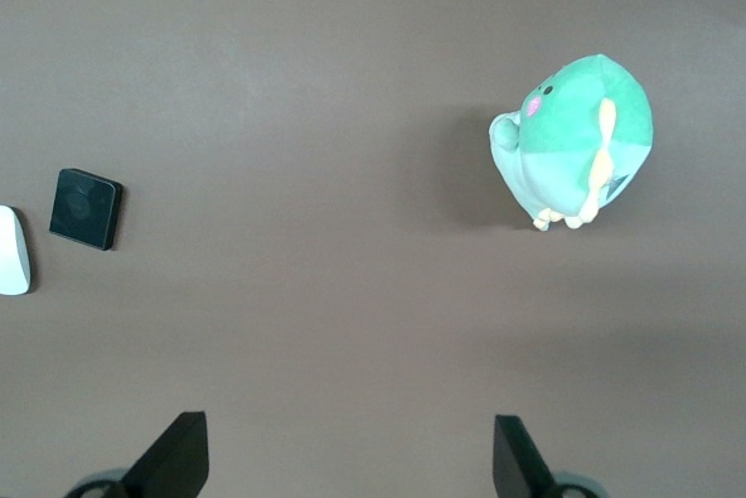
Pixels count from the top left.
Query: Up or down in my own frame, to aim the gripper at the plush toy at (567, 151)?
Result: Up
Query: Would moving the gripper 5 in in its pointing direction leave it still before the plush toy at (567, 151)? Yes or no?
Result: Yes
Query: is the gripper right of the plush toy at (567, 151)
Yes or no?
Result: No
